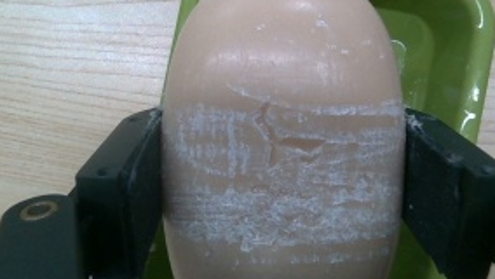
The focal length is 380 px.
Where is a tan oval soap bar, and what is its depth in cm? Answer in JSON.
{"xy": [283, 105], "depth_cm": 6.8}
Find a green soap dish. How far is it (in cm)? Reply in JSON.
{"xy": [429, 0], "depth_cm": 11.1}
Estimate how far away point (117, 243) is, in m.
0.068
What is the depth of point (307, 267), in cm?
7.8
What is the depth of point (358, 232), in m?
0.078
